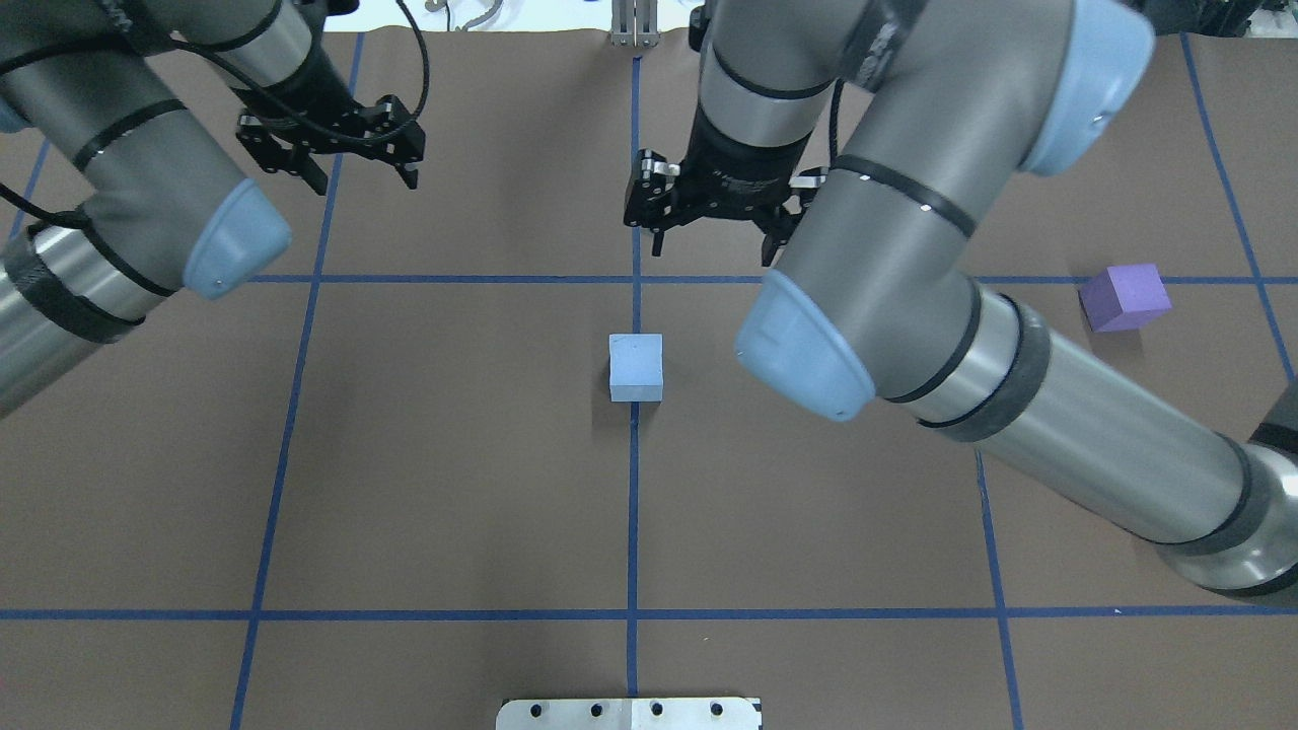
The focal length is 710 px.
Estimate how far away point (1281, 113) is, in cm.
100.2
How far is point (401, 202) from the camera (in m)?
0.94
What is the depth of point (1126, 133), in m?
0.99
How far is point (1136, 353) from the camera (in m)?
0.87
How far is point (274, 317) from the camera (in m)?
0.87
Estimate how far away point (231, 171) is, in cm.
46.0
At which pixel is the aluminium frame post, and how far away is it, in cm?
(634, 22), 99.2 cm
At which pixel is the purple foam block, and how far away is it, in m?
(1121, 296), 0.833 m
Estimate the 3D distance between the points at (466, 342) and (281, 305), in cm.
24.2
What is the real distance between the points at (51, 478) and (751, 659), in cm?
79.9
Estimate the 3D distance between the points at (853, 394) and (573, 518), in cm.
51.5
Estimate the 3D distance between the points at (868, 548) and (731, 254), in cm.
39.2
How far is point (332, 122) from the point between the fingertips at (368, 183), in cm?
12.4
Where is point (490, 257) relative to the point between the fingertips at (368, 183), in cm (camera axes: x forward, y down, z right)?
21.4, 4.0, 7.0
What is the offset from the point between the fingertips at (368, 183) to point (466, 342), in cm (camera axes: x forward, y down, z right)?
17.3, 15.0, 5.1
